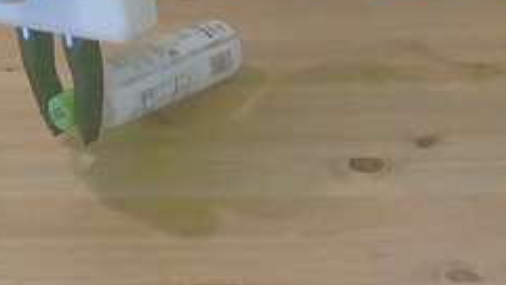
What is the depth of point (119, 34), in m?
0.610
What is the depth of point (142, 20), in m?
0.617
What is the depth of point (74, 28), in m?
0.633
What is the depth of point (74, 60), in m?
0.656
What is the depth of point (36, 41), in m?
0.678
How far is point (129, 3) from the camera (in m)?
0.605
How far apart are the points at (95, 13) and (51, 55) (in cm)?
10.4
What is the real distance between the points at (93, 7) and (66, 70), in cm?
8.1
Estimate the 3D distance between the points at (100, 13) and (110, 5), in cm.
1.5
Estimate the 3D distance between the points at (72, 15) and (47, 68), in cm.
8.6
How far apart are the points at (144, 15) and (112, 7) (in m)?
0.026
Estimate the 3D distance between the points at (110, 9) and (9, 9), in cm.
11.6
